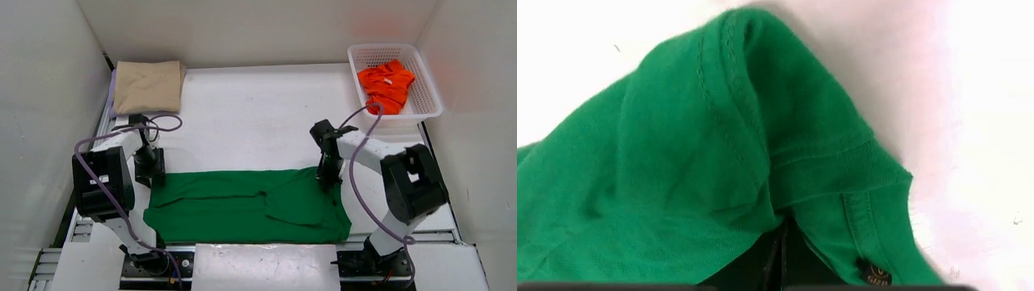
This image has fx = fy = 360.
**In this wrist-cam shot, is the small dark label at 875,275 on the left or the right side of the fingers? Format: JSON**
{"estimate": "right"}

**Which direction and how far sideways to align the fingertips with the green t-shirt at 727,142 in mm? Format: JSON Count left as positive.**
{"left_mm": 14}

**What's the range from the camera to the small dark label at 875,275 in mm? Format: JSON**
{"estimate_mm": 162}

